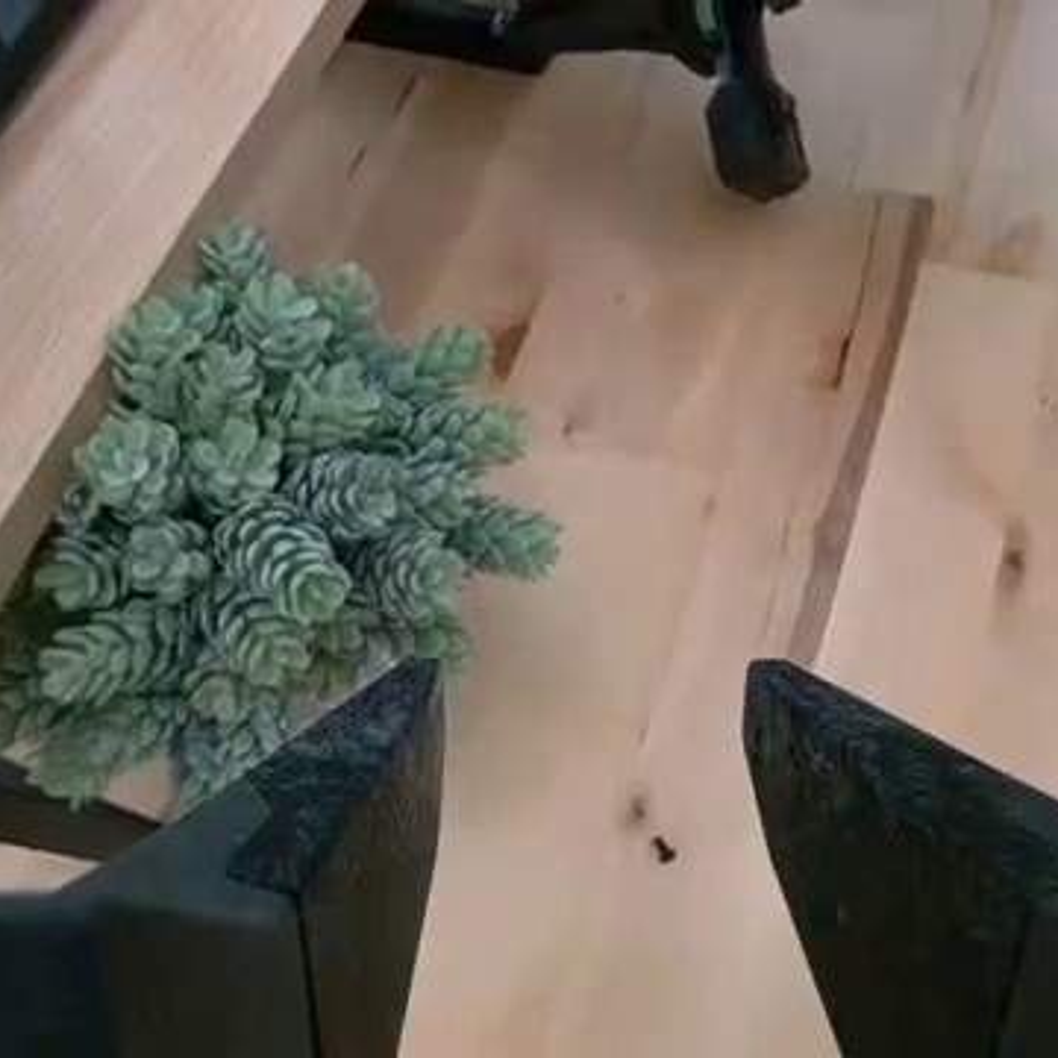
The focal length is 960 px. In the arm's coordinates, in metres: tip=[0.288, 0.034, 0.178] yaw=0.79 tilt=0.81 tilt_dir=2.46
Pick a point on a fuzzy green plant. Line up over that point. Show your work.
Fuzzy green plant: pixel (277, 527)
Spot straight below the gripper: (622, 888)
Gap right in the image ≈ -0.065 m
Gap up in the image ≈ 0.055 m
Image right, in the arm's axes = (cos(yaw), sin(yaw)) = (cos(0.79), sin(0.79)) = (0.704, 0.710)
Image up, in the arm's axes = (-sin(yaw), cos(yaw)) = (-0.710, 0.704)
Move = gap right * image right + gap up * image up = -0.065 * (0.704, 0.710) + 0.055 * (-0.710, 0.704) = (-0.085, -0.007) m
Goal = tip + move = (0.288, 0.034) + (-0.085, -0.007) = (0.203, 0.027) m
Distance to move = sqrt((-0.085)^2 + (-0.007)^2) = 0.085 m
Already lined up (within 0.02 m)? 0.085 >= 0.02, so no
